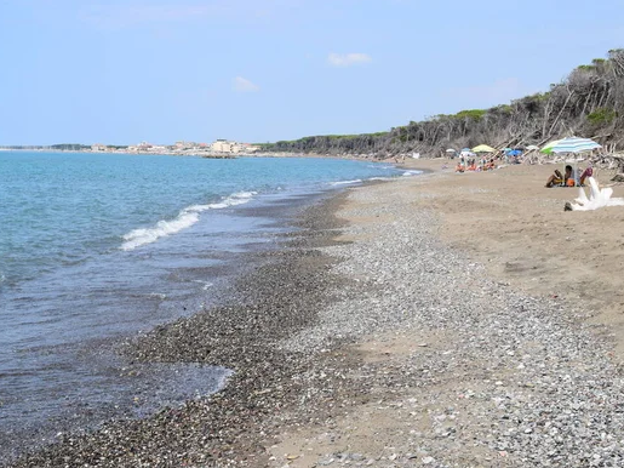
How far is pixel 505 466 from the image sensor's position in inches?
226

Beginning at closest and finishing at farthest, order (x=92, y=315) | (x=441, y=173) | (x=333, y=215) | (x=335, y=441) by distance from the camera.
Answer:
(x=335, y=441) < (x=92, y=315) < (x=333, y=215) < (x=441, y=173)

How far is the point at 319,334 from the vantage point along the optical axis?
1127 cm

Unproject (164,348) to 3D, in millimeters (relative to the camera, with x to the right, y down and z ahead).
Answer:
(-2695, 2087, 11059)

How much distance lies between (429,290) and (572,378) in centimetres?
587

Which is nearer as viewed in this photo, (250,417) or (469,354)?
(250,417)

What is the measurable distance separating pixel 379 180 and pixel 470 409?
58.4 meters

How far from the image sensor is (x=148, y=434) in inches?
293

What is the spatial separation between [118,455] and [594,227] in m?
14.5

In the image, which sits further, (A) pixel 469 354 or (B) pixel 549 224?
(B) pixel 549 224

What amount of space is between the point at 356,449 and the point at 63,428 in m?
3.92

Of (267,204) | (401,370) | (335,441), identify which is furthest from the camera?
(267,204)

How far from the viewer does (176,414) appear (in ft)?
26.5

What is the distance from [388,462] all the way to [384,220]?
888 inches

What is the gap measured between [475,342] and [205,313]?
6.10m

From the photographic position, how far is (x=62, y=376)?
9774 millimetres

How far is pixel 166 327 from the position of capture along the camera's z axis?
12.3 meters

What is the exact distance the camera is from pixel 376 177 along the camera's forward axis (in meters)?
71.9

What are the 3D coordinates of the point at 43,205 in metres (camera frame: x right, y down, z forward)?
(-19.29, -2.04, 43.32)

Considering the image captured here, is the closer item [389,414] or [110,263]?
[389,414]

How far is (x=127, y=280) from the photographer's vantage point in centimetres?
1746

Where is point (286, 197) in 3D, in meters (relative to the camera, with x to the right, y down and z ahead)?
(-2.05, -2.97, 48.90)

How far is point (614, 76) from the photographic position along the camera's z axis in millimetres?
79485
